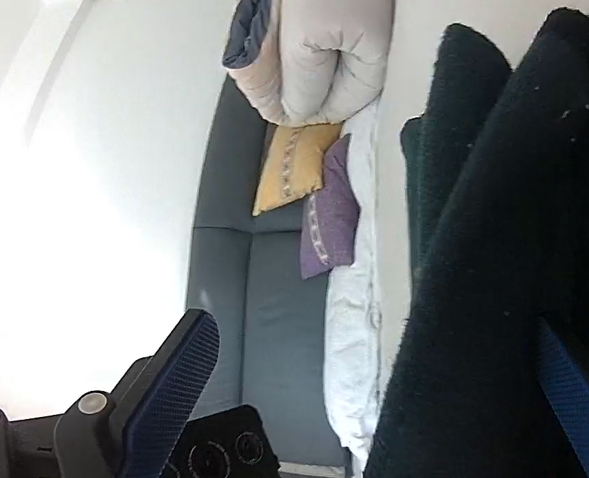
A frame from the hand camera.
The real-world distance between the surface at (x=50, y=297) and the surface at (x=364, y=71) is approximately 6.0 feet.
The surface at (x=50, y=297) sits 6.3 feet from the camera.
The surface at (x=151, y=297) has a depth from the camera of 6.1 feet.
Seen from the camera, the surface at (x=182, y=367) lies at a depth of 0.3 feet.
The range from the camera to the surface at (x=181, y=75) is 6.9 feet.
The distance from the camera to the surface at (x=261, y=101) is 4.3 feet.
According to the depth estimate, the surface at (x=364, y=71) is 3.3 feet from the camera.
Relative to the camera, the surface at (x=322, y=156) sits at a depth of 4.5 feet.
